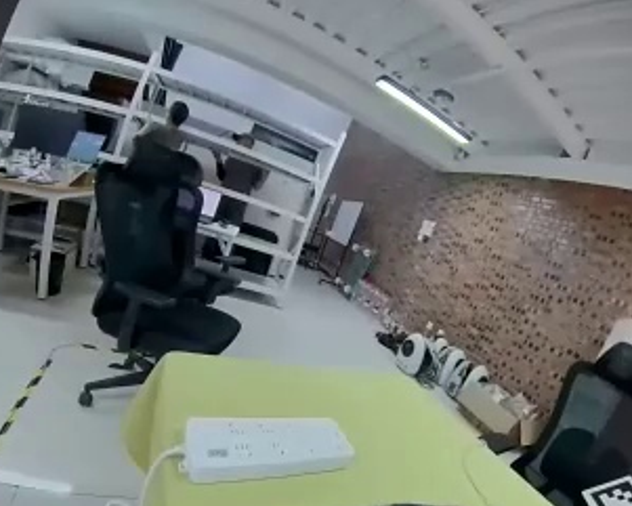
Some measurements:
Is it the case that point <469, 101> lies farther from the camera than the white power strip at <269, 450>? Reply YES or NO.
YES

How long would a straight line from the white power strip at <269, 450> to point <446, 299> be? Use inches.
Around 138.4 in.

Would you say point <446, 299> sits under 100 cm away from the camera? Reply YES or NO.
NO

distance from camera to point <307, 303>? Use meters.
Estimated at 4.134 m.

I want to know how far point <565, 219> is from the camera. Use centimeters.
The depth is 243.4 cm.

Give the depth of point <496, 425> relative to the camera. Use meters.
About 1.875 m.

